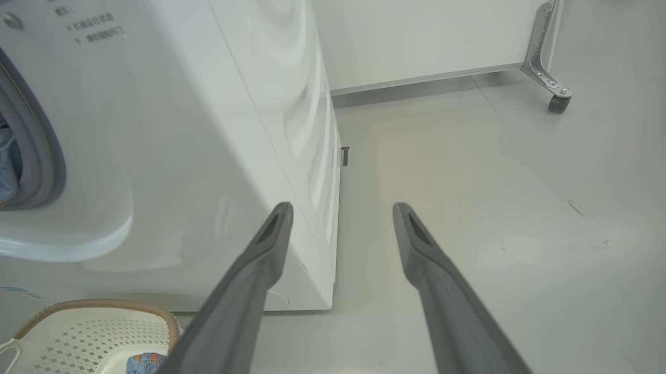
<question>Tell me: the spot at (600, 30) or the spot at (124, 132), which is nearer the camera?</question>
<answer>The spot at (124, 132) is closer.</answer>
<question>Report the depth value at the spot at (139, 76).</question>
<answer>I'd say 130 mm.</answer>
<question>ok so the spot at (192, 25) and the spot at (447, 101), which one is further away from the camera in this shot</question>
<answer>the spot at (447, 101)</answer>
